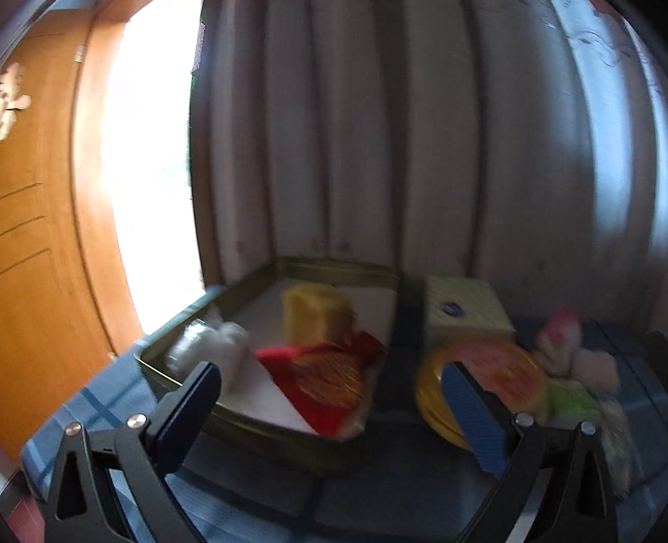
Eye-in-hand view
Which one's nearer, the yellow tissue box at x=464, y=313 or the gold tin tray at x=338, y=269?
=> The yellow tissue box.
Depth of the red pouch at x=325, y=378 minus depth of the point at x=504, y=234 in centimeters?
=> Approximately -12.3 centimeters.
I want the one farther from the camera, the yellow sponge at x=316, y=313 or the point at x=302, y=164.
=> The point at x=302, y=164.
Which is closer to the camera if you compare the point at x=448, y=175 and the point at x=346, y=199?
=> The point at x=448, y=175.
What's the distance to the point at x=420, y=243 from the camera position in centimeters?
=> Approximately 33.4 centimeters.
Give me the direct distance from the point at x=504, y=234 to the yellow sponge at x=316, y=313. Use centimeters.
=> Approximately 26.9 centimeters.
